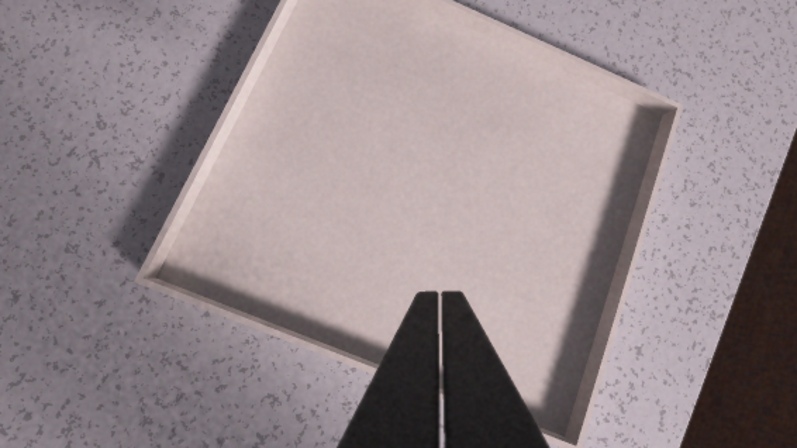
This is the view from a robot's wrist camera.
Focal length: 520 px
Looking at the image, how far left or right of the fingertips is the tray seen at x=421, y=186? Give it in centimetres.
Left 0.8 centimetres

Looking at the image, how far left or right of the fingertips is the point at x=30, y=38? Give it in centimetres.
Left 20.0 centimetres

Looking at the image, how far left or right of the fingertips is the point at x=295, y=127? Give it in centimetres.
Left 7.3 centimetres

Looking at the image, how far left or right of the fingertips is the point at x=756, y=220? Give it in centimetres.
Right 18.5 centimetres

